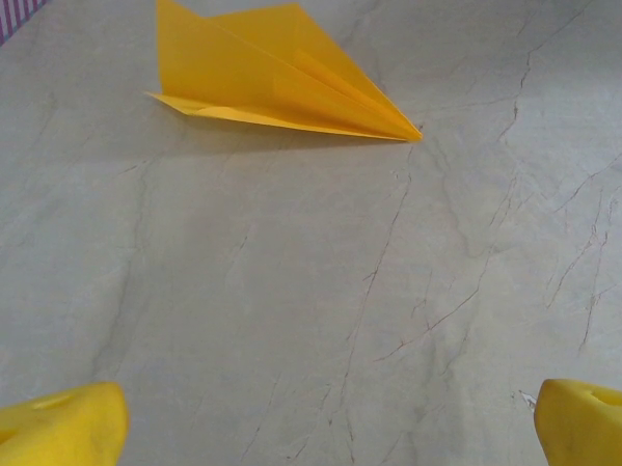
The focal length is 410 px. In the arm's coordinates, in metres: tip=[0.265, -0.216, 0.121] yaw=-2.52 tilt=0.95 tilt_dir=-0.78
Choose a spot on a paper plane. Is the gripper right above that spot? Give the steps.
Paper plane: pixel (280, 78)
Where the gripper would land: (382, 430)
Offset right in the image ≈ -0.045 m
Offset up in the image ≈ 0.197 m
Image right, in the arm's axes = (cos(yaw), sin(yaw)) = (cos(-2.52), sin(-2.52)) = (-0.813, -0.582)
Image up, in the arm's axes = (-sin(yaw), cos(yaw)) = (0.582, -0.813)
Move = offset right × image right + offset up × image up = -0.045 × (-0.813, -0.582) + 0.197 × (0.582, -0.813) = (0.151, -0.134) m
New position = tip + move = (0.265, -0.216) + (0.151, -0.134) = (0.416, -0.350) m
Length of the move = √(0.151² + (-0.134)²) = 0.202 m
Lined up (within 0.02 m)? 0.202 ≥ 0.02, so no
